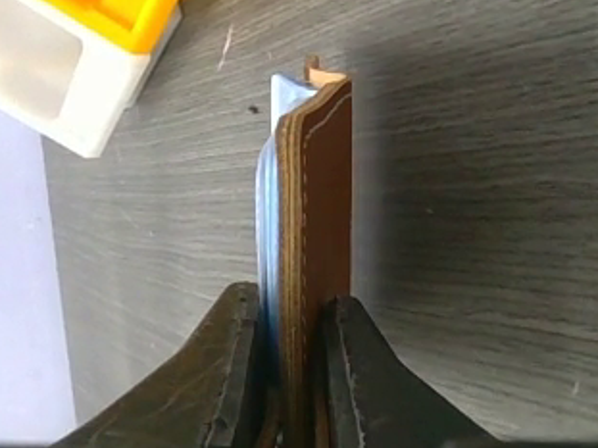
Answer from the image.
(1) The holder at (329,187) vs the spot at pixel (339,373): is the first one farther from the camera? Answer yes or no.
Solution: Yes.
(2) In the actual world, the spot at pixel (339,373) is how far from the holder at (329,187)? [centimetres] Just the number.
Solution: 3.7
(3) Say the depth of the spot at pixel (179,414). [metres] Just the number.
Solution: 0.089
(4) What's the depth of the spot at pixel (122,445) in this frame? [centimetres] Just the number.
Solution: 8.0
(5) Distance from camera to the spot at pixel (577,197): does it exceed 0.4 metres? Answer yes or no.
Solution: No.
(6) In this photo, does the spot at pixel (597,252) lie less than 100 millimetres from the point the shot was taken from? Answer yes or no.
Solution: No.
